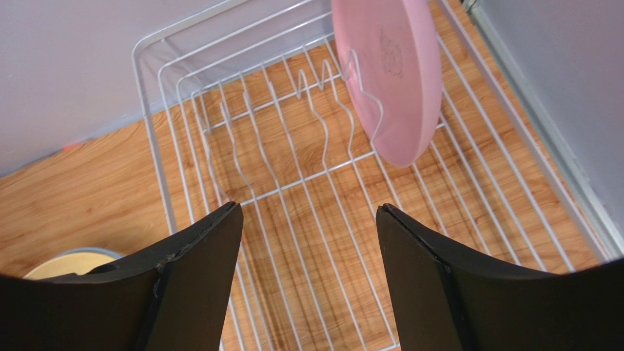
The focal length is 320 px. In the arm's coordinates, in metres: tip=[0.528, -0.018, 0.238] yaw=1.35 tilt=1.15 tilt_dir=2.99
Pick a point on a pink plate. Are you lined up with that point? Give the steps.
Pink plate: at (388, 73)
Where the gripper would land if it went straight down: (341, 238)
Gap right in the image ≈ 0.055 m
Gap up in the image ≈ 0.135 m
Image right, in the arm's axes = (cos(yaw), sin(yaw)) = (cos(1.35), sin(1.35)) = (0.219, 0.976)
Image up, in the arm's axes = (-sin(yaw), cos(yaw)) = (-0.976, 0.219)
Move = gap right × image right + gap up × image up = 0.055 × (0.219, 0.976) + 0.135 × (-0.976, 0.219) = (-0.120, 0.083) m
Target = tip + move = (0.528, -0.018) + (-0.120, 0.083) = (0.408, 0.065) m
Length of the move = √((-0.120)² + 0.083²) = 0.146 m
Lined up (within 0.02 m)? 0.146 ≥ 0.02, so no
